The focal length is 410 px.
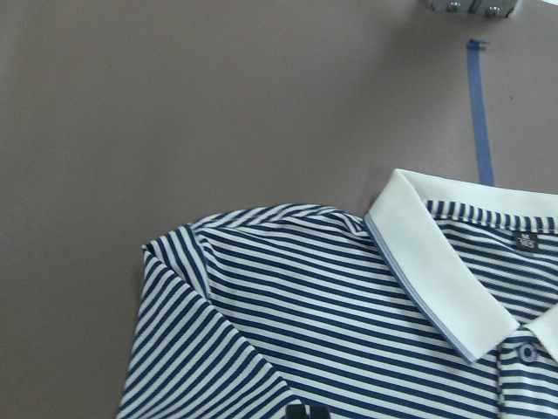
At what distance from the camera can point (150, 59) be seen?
12.05 inches

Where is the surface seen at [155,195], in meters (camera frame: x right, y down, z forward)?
(-0.080, -0.010, 0.262)

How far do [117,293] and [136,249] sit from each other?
2.8 cm

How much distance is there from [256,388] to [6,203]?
0.631 ft

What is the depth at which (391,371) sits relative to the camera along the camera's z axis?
0.724 feet

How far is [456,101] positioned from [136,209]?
9.51 inches

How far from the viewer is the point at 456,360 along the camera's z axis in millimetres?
225

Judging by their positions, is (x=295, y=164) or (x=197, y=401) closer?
(x=197, y=401)

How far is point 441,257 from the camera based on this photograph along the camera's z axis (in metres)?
0.24

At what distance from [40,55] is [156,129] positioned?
0.373ft

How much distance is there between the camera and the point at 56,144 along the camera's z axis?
10.77 inches

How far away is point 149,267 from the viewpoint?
0.777 ft

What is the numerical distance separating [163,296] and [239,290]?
0.141 feet

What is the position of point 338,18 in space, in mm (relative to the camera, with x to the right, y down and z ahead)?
(48, -158, 331)

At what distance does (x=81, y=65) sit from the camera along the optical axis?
301 mm

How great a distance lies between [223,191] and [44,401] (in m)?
0.15

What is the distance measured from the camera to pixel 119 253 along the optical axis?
246 mm

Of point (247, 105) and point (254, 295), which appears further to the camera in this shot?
point (247, 105)

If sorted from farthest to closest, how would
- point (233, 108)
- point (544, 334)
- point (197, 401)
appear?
1. point (233, 108)
2. point (544, 334)
3. point (197, 401)

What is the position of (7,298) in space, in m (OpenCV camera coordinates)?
(-0.156, 0.050, 0.232)

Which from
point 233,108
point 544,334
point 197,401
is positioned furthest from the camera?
point 233,108

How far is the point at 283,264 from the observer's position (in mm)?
242

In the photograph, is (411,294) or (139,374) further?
(411,294)
